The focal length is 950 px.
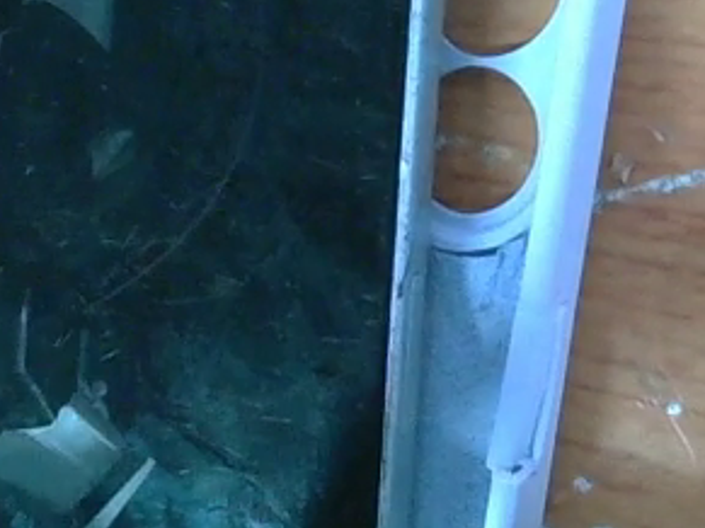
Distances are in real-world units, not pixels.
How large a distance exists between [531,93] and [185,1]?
0.130 ft

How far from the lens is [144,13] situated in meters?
0.109

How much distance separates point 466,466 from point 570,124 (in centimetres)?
3.9

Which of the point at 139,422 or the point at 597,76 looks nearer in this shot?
the point at 597,76

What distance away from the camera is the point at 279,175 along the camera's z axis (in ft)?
0.335

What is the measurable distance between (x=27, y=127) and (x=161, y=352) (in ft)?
0.107

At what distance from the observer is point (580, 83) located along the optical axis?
0.090 m

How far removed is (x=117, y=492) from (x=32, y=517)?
0.014 metres

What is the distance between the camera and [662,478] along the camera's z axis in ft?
0.327

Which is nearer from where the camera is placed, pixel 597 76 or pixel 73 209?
pixel 597 76

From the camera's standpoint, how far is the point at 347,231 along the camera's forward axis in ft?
0.325

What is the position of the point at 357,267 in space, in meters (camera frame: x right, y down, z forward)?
(0.001, 0.000, 0.099)

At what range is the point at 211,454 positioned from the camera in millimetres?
109

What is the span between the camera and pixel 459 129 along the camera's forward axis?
0.354 ft

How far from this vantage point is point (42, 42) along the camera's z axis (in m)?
0.115

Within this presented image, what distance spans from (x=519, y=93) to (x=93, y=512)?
7.2cm

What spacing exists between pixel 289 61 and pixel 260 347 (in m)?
0.031

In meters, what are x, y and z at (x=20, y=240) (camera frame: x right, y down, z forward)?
(-0.041, -0.003, 0.119)

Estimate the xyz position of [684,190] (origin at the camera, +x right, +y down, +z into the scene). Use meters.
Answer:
(0.034, -0.008, 0.096)

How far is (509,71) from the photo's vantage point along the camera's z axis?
0.104 m
